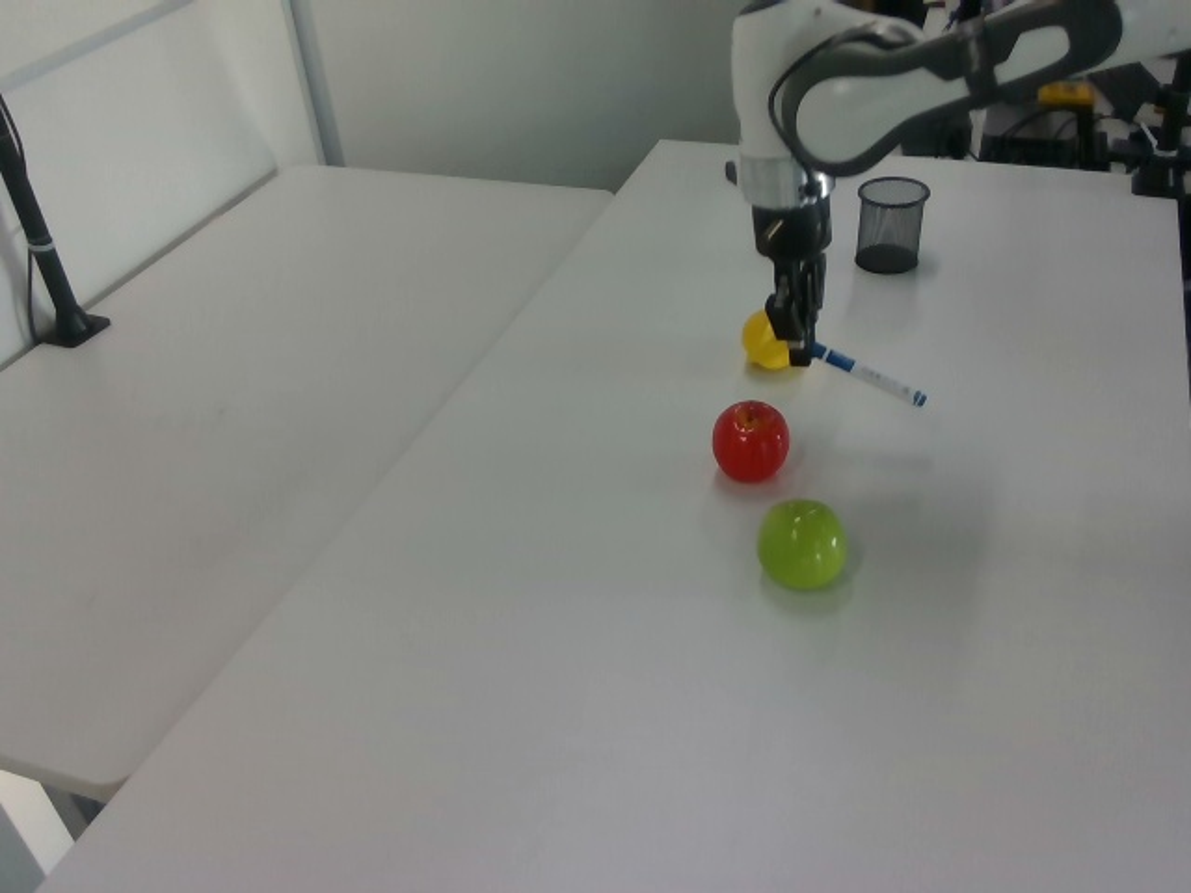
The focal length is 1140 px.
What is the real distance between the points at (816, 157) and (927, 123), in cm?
9.1
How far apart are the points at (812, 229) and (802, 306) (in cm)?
8.7
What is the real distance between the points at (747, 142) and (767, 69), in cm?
7.3
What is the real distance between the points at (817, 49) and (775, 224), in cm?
16.3
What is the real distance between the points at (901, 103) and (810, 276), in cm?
24.8
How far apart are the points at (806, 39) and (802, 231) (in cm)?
17.4
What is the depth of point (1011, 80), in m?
0.854
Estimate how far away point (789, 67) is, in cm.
99.2
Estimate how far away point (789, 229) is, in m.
1.074
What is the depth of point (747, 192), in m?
1.080
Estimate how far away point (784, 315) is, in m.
1.100
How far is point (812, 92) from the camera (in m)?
0.905
